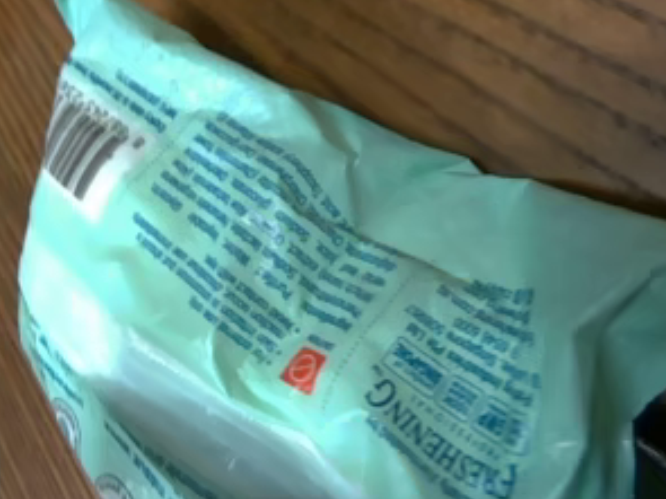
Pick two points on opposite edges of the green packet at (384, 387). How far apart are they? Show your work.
True span ≈ 8.9 cm
Edge pixels: (27, 233), (630, 494)
Span in pixels = √((630 - 27)² + (494 - 233)²) = 657 px
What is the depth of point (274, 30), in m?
0.14
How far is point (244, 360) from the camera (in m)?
0.09
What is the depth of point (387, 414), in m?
0.08
